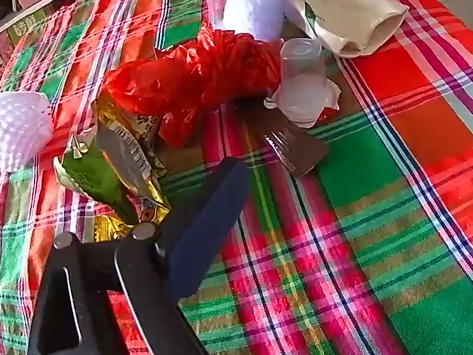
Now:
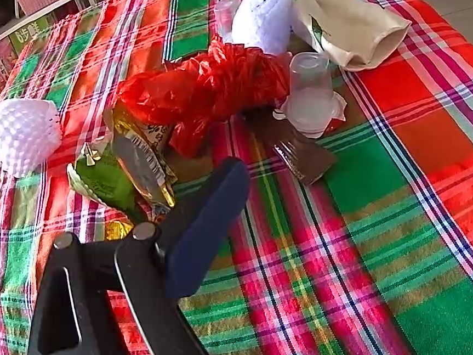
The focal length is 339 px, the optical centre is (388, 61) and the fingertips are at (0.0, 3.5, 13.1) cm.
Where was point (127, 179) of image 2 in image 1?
[112, 172]
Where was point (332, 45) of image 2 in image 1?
[326, 30]
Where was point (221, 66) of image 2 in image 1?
[209, 54]
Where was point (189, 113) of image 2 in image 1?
[177, 102]
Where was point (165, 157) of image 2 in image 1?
[154, 149]
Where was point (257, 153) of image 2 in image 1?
[248, 144]
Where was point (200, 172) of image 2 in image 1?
[190, 163]
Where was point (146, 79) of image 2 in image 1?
[133, 68]
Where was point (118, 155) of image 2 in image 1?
[102, 147]
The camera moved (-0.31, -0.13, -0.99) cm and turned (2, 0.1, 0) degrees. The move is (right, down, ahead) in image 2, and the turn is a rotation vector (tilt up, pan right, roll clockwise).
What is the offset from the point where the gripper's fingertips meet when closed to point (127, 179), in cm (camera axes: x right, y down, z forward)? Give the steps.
In image 1: (112, 172)
Lens distortion: too large to triangulate
Estimated depth ≈ 13.6 cm
Right of the camera ≈ -14.4 cm
Down from the camera ≈ 6.5 cm
From the fingertips = (right, down, depth) − fingertips = (-14.4, 6.5, 13.6) − (0.0, 3.5, 13.1) = (-14.4, 3.0, 0.5) cm
Between the fingers? no
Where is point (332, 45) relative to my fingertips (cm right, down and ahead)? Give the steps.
In image 1: (326, 30)
Lens distortion: small
Corrected for the turn = (326, 30) rotated by (-2, -0.1, 0) degrees = (326, 42)
Parallax in x = 326 − 332 = -6 px, too small to triangulate
Estimated depth ≈ 23.7 cm
Right of the camera = (x − centre x) × depth / focal length = (332 − 388) × 23.7 / 339 = -3.9 cm
Down from the camera = (y − centre y) × depth / focal length = (45 − 61) × 23.7 / 339 = -1.1 cm
From the fingertips = (right, down, depth) − fingertips = (-3.9, -1.1, 23.7) − (0.0, 3.5, 13.1) = (-3.9, -4.6, 10.6) cm
Between the fingers? no
